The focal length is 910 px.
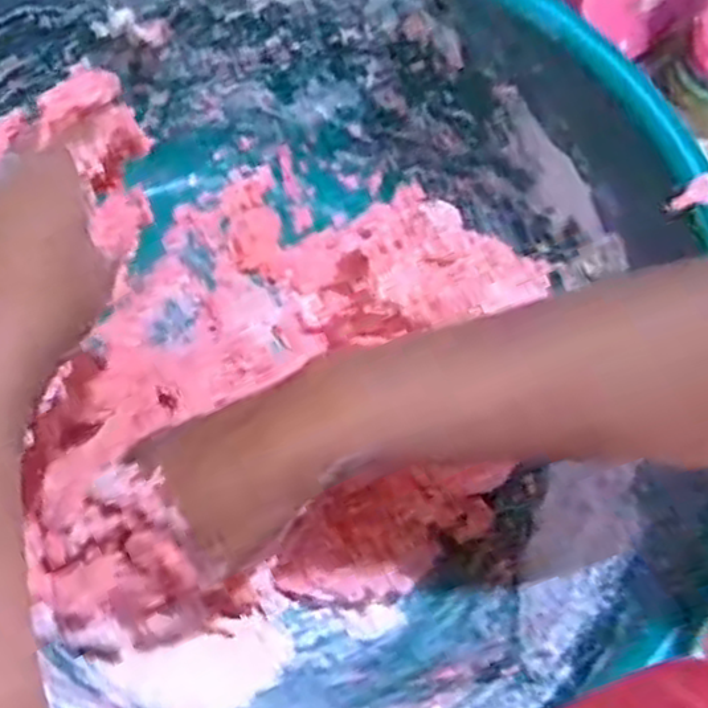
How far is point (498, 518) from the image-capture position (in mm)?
532

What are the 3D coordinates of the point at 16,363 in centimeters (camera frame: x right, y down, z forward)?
(-12.4, 0.4, 31.7)

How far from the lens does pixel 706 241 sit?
0.458 meters

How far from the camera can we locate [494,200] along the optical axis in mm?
566

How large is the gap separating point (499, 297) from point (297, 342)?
0.423 ft

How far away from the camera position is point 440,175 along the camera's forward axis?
1.913 feet

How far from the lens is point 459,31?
20.04 inches

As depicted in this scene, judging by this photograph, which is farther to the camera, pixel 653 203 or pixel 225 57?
pixel 225 57

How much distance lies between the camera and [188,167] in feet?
1.928

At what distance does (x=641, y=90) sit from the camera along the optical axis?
464 millimetres

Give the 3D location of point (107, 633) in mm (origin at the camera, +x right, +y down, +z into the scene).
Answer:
(-124, 140, 442)

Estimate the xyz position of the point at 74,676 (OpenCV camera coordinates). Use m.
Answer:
(-0.140, 0.161, 0.436)

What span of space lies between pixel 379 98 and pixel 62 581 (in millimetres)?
338

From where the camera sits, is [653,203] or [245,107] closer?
[653,203]

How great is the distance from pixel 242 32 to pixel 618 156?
222 millimetres

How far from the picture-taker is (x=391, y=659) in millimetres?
494

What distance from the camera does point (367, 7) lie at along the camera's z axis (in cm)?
52.3

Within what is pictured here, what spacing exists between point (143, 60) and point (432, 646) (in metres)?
0.371

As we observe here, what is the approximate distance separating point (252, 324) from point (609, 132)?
225 mm

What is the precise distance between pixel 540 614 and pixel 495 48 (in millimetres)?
286
